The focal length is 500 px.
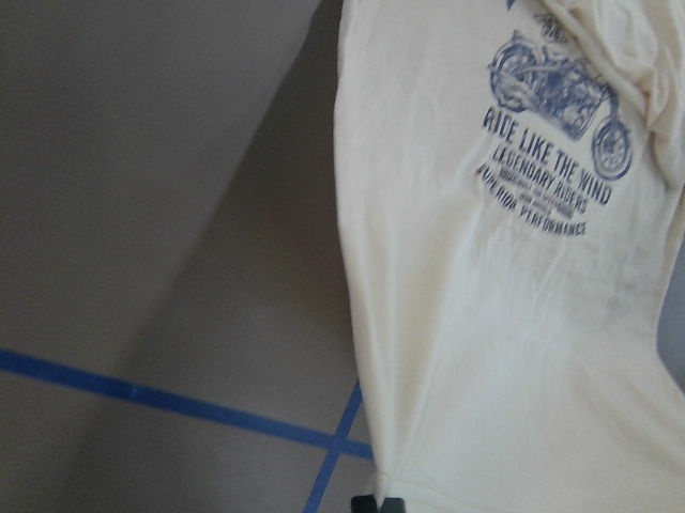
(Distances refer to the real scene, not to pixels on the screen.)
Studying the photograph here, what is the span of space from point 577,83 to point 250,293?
0.30 m

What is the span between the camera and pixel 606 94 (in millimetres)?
411

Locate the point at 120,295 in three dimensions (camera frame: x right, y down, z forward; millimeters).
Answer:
(-120, 19, 269)

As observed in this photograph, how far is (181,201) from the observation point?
0.28 meters

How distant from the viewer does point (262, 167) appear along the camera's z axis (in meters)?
0.29

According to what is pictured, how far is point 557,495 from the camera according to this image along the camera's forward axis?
375 millimetres

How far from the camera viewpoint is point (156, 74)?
0.26m

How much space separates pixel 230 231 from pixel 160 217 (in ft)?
0.13

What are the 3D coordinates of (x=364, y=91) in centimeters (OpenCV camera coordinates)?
(1.4, -10.7, 31.6)

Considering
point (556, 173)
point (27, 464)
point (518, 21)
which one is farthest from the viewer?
point (556, 173)

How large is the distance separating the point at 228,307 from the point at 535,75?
28.2cm

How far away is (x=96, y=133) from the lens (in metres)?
0.26

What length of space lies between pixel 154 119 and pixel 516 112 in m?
0.25

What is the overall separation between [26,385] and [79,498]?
0.233 feet

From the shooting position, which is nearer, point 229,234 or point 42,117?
point 42,117

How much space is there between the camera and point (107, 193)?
260mm

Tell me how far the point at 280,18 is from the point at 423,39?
3.89 inches

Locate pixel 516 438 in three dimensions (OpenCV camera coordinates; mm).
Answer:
(129, 133, 369)

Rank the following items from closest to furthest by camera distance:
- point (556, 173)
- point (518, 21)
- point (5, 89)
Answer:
point (5, 89), point (518, 21), point (556, 173)

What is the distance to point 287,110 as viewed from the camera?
0.974 feet

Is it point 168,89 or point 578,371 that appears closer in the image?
point 168,89

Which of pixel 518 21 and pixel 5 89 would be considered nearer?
pixel 5 89

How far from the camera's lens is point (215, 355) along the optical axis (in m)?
0.30
